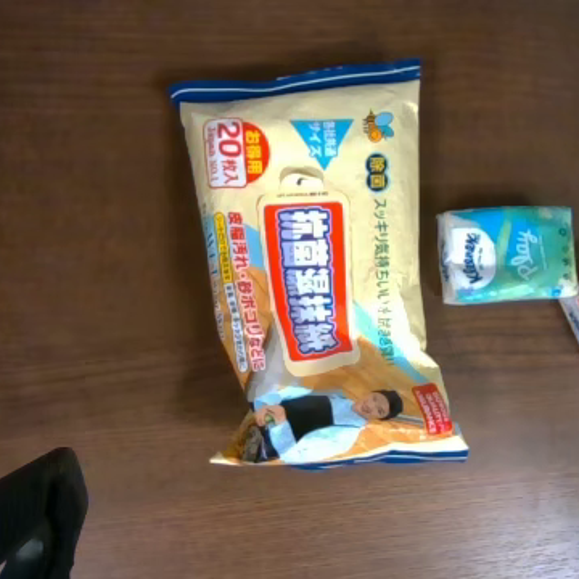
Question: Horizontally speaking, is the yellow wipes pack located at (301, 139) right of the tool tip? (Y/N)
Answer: N

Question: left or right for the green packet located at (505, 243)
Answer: right

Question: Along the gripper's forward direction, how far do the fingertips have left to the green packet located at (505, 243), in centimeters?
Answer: 20.7

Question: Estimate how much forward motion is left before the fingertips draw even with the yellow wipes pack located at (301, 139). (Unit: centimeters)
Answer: 21.1

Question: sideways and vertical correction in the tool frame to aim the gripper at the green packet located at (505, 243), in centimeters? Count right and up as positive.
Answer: [9.3, -3.4]

